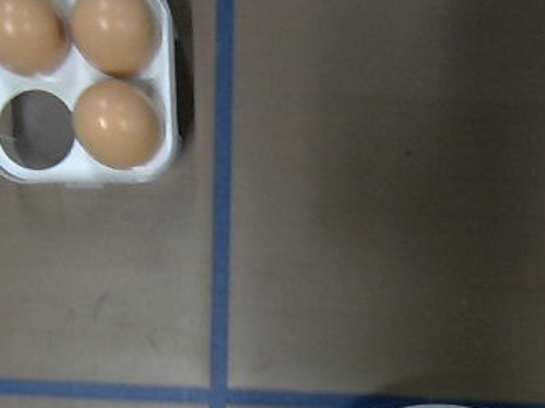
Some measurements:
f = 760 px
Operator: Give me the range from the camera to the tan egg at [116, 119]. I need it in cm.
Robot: 37.0 cm
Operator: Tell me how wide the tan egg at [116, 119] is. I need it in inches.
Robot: 1.8 in
